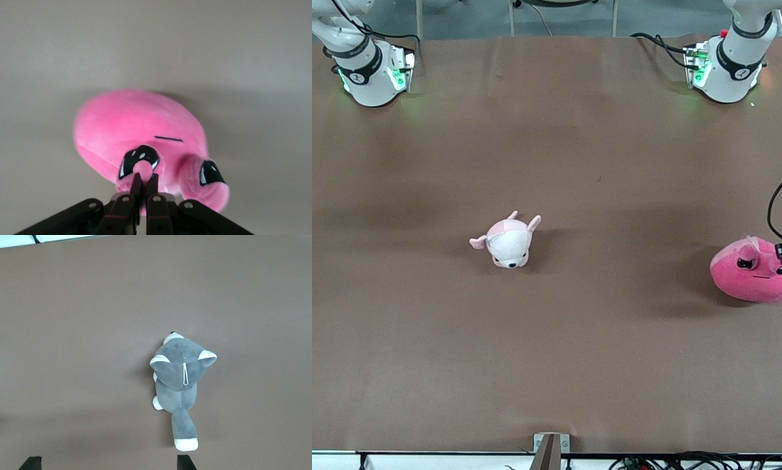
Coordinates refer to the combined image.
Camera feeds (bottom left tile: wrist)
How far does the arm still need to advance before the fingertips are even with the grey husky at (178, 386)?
roughly 338mm
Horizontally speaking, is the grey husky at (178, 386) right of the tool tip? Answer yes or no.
yes
